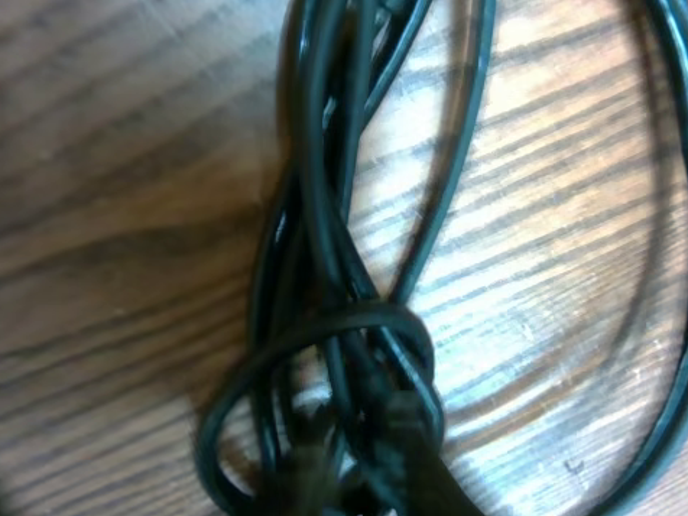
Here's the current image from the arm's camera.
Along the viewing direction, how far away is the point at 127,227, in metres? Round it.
The depth is 0.09m.
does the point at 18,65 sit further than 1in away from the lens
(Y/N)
Y
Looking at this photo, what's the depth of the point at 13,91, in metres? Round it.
That's 0.08m.
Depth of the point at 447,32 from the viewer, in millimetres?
It's 88mm away.
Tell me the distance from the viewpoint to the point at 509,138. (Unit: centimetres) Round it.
Looks like 10cm.
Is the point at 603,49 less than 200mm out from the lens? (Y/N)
Y
